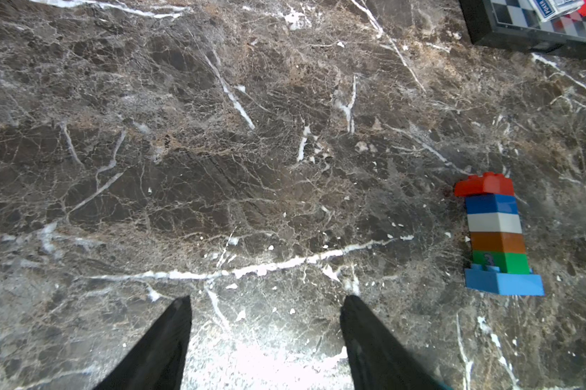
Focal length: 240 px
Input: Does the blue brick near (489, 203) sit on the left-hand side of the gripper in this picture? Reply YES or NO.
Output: NO
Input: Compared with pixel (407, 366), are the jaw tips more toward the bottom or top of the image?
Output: top
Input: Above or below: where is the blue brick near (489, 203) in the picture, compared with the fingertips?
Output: above
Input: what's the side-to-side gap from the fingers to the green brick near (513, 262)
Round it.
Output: 26 cm right
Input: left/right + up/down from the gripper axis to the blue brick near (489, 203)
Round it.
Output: 25 cm right / 6 cm down
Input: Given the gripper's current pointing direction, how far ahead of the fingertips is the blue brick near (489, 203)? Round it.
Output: 16 cm
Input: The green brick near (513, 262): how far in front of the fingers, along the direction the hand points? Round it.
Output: 12 cm
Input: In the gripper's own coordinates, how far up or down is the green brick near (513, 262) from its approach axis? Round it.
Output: 10 cm down
